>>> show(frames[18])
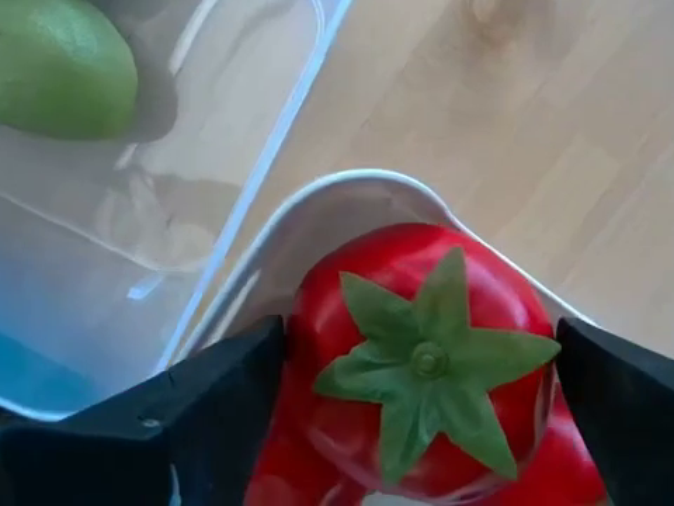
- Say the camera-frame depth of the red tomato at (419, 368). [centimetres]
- 8.3 cm.
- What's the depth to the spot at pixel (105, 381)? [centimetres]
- 19.2 cm.
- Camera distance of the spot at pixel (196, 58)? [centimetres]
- 16.2 cm.
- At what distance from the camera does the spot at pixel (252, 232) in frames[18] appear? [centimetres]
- 17.7 cm.
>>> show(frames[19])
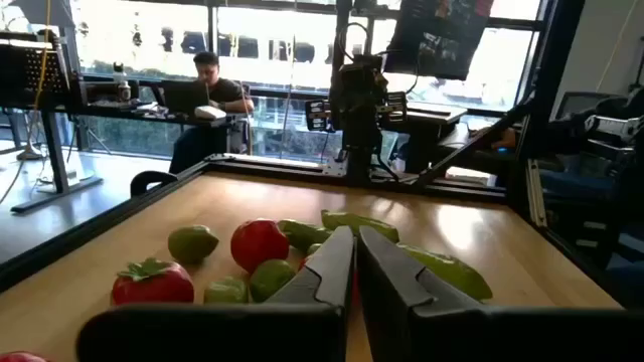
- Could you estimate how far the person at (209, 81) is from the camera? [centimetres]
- 261.2 cm.
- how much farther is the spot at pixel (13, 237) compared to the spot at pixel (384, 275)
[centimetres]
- 198.1 cm.
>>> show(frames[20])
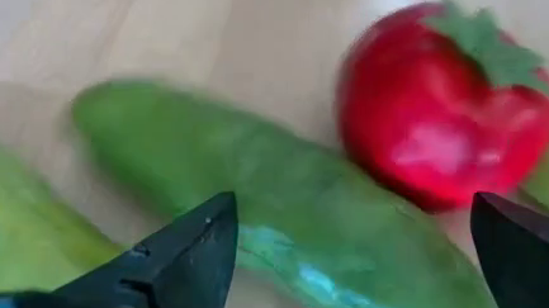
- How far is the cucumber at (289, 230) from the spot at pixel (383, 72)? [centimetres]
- 5.4 cm.
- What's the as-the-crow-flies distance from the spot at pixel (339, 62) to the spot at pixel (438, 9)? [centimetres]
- 6.8 cm.
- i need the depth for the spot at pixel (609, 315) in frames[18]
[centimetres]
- 18.8 cm.
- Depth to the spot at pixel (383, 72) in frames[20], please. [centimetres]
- 12.2 cm.
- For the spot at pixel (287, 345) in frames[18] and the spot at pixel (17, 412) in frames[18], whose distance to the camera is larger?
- The spot at pixel (17, 412) in frames[18].
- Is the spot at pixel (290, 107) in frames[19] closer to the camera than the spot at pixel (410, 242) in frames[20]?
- No.
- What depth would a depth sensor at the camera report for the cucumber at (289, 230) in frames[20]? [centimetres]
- 11.6 cm.
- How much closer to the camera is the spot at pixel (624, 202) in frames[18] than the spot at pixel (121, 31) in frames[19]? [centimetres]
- 297.7 cm.
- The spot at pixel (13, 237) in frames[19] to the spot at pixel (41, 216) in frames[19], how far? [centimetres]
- 33.3 cm.
